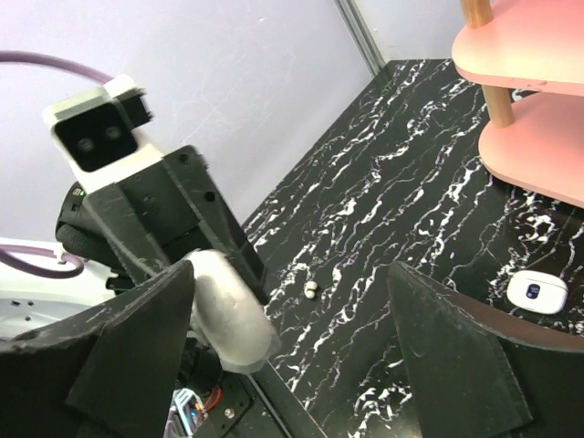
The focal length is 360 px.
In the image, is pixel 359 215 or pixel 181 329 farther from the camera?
pixel 359 215

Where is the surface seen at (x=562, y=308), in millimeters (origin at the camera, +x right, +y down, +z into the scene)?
(291, 94, 384)

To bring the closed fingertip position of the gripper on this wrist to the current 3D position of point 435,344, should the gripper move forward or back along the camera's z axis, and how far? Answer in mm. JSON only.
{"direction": "back", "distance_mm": 47}

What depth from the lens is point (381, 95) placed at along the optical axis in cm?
82.8

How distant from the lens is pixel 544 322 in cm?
38.7

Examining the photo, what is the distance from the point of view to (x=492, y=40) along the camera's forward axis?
40.9cm

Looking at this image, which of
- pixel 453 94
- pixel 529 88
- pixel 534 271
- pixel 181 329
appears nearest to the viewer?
pixel 181 329

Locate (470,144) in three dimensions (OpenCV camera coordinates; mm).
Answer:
(293, -131, 594)

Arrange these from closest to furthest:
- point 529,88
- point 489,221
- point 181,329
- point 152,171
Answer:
point 181,329, point 152,171, point 529,88, point 489,221

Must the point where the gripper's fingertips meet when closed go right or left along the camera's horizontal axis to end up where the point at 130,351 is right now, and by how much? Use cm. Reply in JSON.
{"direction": "left", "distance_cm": 4.1}

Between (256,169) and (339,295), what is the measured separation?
0.413 m

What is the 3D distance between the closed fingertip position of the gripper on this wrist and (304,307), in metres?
0.453

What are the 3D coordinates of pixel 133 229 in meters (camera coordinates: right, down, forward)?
(-0.094, 0.004, 0.207)

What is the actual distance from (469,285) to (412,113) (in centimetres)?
40.6

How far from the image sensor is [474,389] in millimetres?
80

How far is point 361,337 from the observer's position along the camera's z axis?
0.497 metres

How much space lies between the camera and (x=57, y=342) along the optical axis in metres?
0.069

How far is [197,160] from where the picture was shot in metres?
0.231

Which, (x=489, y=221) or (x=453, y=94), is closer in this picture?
(x=489, y=221)

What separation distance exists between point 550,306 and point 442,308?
377 mm

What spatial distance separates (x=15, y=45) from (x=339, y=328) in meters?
0.672

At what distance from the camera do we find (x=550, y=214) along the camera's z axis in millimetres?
452

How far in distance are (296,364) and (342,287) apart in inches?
5.33

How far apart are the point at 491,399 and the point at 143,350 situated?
0.284 feet

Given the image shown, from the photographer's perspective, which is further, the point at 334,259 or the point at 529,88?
the point at 334,259

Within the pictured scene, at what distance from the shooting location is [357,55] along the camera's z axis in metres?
0.896

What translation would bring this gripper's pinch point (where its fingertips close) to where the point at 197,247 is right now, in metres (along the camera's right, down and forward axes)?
(-0.064, -0.003, 0.091)
